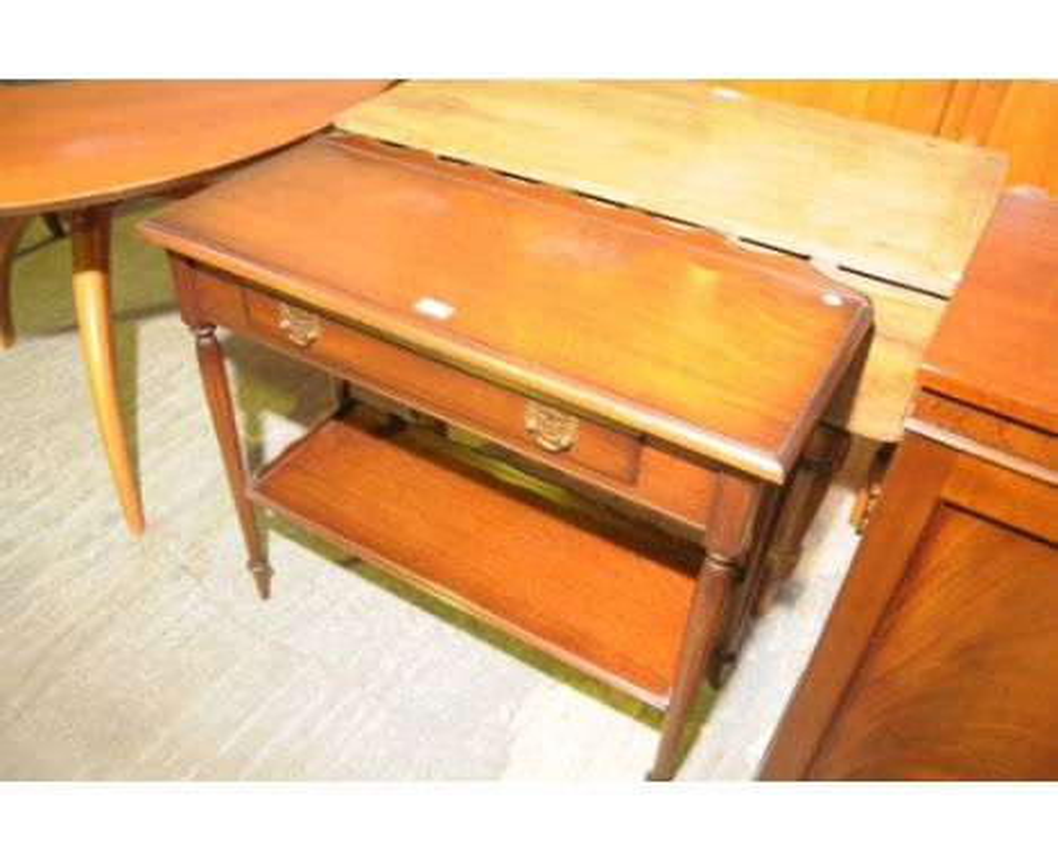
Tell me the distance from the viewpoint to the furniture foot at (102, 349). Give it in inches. The camera is 82.8 in from the furniture foot at (102, 349).
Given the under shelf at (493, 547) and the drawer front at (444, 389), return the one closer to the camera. The closer one is the drawer front.
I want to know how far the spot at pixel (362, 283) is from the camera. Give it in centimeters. Roughly 157.3 cm.
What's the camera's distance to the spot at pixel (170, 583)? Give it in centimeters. 217.4 cm.
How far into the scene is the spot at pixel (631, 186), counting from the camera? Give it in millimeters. Looks like 1747 mm.
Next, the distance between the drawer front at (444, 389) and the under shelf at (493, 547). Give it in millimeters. About 444 mm apart.
